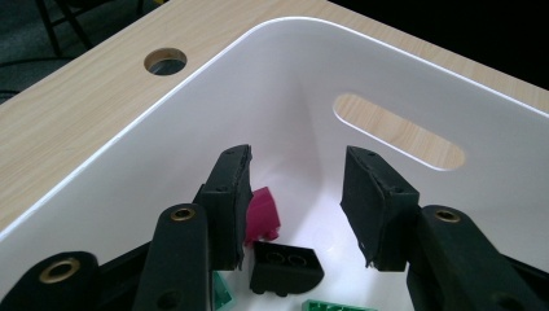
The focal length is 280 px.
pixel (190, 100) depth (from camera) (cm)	12.3
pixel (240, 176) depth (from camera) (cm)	8.4
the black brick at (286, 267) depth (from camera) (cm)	18.8
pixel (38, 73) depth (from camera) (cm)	113.6
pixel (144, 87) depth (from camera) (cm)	31.2
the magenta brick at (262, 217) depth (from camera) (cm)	21.1
